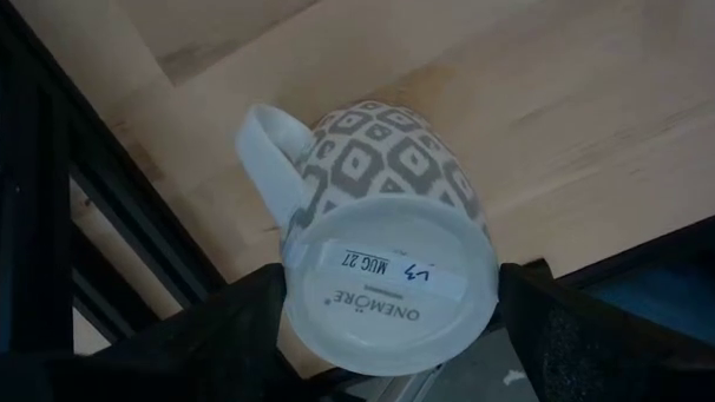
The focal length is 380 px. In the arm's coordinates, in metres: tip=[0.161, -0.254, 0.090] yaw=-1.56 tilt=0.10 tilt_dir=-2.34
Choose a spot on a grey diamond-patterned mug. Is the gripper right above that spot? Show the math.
Grey diamond-patterned mug: pixel (386, 224)
Going straight down, the gripper lands at: (395, 282)
Gap right in the image ~ -0.004 m
Gap up in the image ~ 0.019 m
Image right, in the arm's axes = (cos(yaw), sin(yaw)) = (cos(-1.56), sin(-1.56)) = (0.011, -1.000)
Image up, in the arm's axes = (-sin(yaw), cos(yaw)) = (1.000, 0.011)
Move = gap right * image right + gap up * image up = -0.004 * (0.011, -1.000) + 0.019 * (1.000, 0.011) = (0.019, 0.004) m
Target = tip + move = (0.161, -0.254) + (0.019, 0.004) = (0.180, -0.250) m
Length of the move = sqrt(0.019**2 + 0.004**2) = 0.019 m
Lined up (within 0.02 m)? 0.019 < 0.02, so yes
